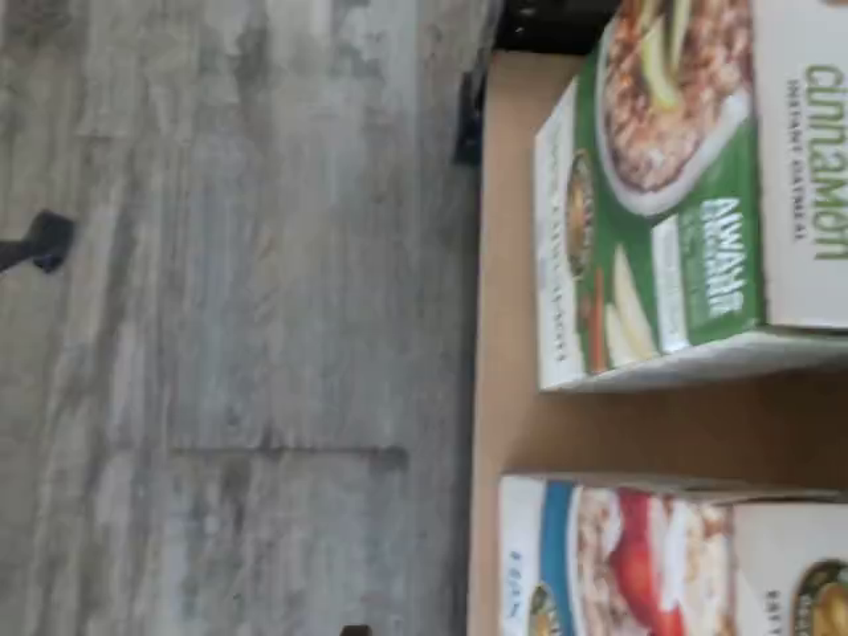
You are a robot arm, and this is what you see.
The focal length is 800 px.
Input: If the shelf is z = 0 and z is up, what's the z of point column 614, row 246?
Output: about 12.2 centimetres
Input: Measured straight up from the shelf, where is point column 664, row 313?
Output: about 15.7 centimetres
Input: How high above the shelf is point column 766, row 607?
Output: about 20.4 centimetres
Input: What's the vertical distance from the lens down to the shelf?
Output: about 38.0 centimetres
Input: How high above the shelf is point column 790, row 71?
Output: about 20.2 centimetres
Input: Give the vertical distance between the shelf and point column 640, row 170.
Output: about 14.8 centimetres
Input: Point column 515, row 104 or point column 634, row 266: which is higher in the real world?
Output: point column 634, row 266
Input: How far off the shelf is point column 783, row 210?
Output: about 20.2 centimetres
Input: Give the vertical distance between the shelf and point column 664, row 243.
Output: about 16.1 centimetres
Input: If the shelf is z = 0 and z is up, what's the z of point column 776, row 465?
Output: about 0.0 centimetres
